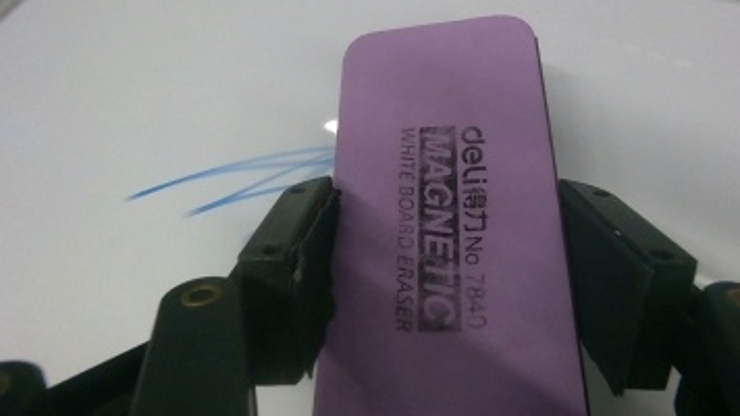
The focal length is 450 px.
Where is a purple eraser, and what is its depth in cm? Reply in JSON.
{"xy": [450, 367], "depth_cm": 7.5}
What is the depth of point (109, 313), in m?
0.136
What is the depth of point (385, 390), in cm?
7.6
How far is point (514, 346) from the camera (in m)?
0.075
